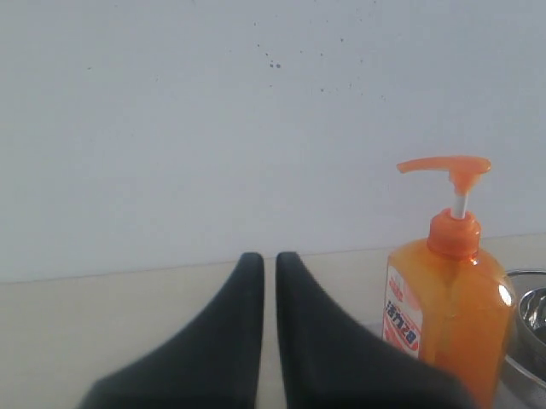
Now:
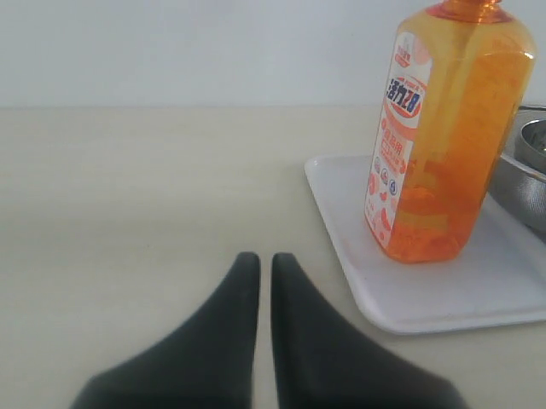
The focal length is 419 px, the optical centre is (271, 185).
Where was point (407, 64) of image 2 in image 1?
[400, 299]
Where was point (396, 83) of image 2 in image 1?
[393, 307]
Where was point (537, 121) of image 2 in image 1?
[531, 292]
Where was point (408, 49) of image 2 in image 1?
[399, 287]
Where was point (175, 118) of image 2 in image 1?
[190, 277]
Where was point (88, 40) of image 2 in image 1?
[112, 214]
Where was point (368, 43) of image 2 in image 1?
[367, 199]
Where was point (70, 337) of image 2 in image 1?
out of view
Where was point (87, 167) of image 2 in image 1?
[108, 349]
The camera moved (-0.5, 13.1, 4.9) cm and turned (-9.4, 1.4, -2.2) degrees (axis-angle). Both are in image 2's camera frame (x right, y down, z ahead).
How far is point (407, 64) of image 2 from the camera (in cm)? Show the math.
In image 1: (400, 299)
Lens distortion: small
With the camera's turn undone = (400, 299) rotated by (9.4, -1.4, 2.2) degrees = (382, 232)
Parallax in y = 232 - 64 = 168 px
Pixels from centre = 232 - 185 = 47 px
Depth = (focal length * move down - pixels from centre * move ahead) / parallax = (419 * 13.1 - 47 * 4.9) / 168 = (5488.9 - 230.3) / 168 = 5258.6 / 168 = 31.3 cm
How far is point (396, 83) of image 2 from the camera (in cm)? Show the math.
In image 1: (393, 307)
Lens distortion: small
With the camera's turn undone = (393, 307) rotated by (9.4, -1.4, 2.2) degrees = (375, 239)
Parallax in y = 239 - 83 = 156 px
Pixels from centre = 239 - 185 = 54 px
Depth = (focal length * move down - pixels from centre * move ahead) / parallax = (419 * 13.1 - 54 * 4.9) / 156 = (5488.9 - 264.6) / 156 = 5224.3 / 156 = 33.5 cm
